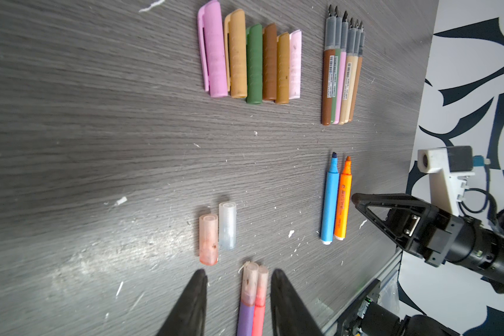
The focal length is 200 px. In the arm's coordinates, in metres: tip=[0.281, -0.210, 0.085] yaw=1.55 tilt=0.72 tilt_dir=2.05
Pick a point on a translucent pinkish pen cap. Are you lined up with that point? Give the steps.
Translucent pinkish pen cap: at (209, 219)
Going straight down, the gripper lands at: (176, 227)
Error right in the picture ≈ 0.023 m
Error up in the picture ≈ 0.004 m
Picture right, in the arm's axes = (cos(yaw), sin(yaw)) = (cos(1.55), sin(1.55)) = (0.021, 1.000)
Picture up, in the arm's axes = (-sin(yaw), cos(yaw)) = (-1.000, 0.021)
Move = error right * picture right + error up * picture up = 0.023 * (0.021, 1.000) + 0.004 * (-1.000, 0.021) = (-0.004, 0.023) m
New position = tip + move = (0.281, -0.210) + (-0.004, 0.023) = (0.277, -0.187) m
Length of the move = sqrt((-0.004)^2 + 0.023^2) = 0.023 m
Lined up (within 0.02 m)? 0.023 >= 0.02, so no
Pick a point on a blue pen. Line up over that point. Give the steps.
Blue pen: at (331, 185)
Going straight down, the gripper lands at: (176, 227)
Error right in the picture ≈ 0.208 m
Error up in the picture ≈ 0.005 m
Picture right, in the arm's axes = (cos(yaw), sin(yaw)) = (cos(1.55), sin(1.55)) = (0.021, 1.000)
Picture up, in the arm's axes = (-sin(yaw), cos(yaw)) = (-1.000, 0.021)
Move = error right * picture right + error up * picture up = 0.208 * (0.021, 1.000) + 0.005 * (-1.000, 0.021) = (-0.001, 0.208) m
New position = tip + move = (0.281, -0.210) + (-0.001, 0.208) = (0.280, -0.002) m
Length of the move = sqrt((-0.001)^2 + 0.208^2) = 0.208 m
Lined up before moving (within 0.02 m)? 0.208 >= 0.02, so no
